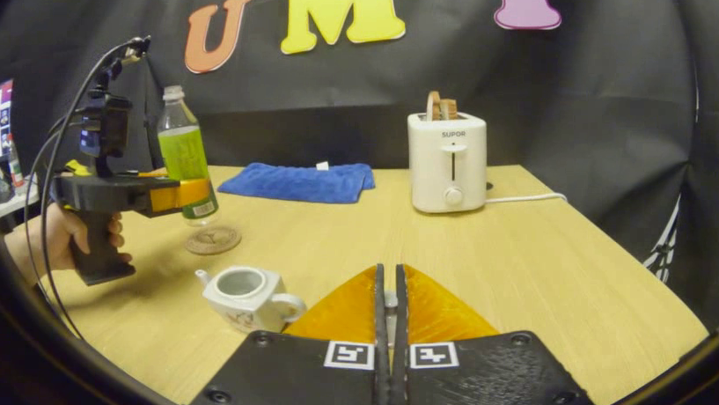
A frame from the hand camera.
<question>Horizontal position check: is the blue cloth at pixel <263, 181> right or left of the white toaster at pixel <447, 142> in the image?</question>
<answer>Left</answer>
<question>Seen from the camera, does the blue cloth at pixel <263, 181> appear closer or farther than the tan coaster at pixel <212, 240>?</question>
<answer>Farther</answer>
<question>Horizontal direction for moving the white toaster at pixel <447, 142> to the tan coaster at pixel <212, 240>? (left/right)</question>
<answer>Left</answer>
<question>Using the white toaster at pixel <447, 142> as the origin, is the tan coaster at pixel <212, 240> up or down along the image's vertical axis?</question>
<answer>Down</answer>
